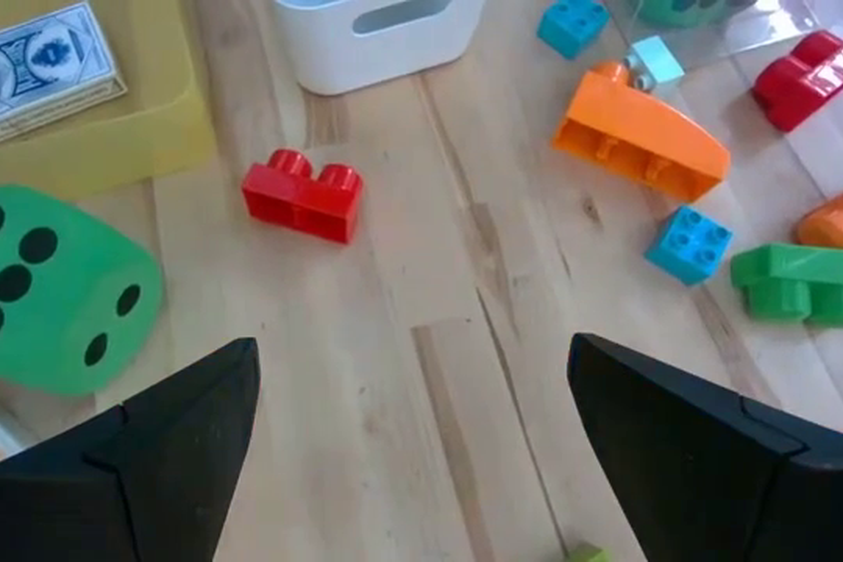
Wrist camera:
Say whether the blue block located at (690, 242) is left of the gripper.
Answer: no
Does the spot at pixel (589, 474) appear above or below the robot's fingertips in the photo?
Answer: below
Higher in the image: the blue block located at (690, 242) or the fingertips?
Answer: the blue block located at (690, 242)
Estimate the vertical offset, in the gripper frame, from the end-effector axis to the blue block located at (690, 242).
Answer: 25 mm down
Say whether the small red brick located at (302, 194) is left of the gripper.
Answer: yes
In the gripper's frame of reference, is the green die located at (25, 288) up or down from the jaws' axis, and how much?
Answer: 23 mm down
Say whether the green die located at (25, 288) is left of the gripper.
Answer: yes
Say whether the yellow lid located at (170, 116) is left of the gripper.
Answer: yes
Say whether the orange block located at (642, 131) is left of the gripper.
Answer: no
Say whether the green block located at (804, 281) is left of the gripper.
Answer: no
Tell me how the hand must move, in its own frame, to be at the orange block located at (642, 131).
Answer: 142 mm to the right, 32 mm up and 209 mm forward
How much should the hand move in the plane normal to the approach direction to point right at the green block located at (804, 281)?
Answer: 215 mm to the right and 40 mm down
